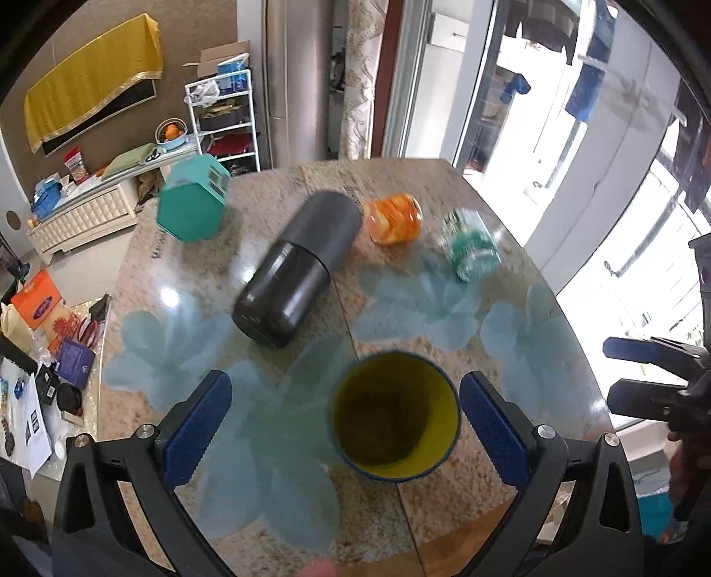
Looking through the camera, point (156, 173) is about 1.338m away.
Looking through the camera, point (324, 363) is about 0.269m away.
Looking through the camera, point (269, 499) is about 0.187m away.
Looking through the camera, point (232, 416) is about 0.229m away.
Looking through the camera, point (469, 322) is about 0.307m away.
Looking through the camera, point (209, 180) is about 0.305m away.
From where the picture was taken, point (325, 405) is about 0.245m away.
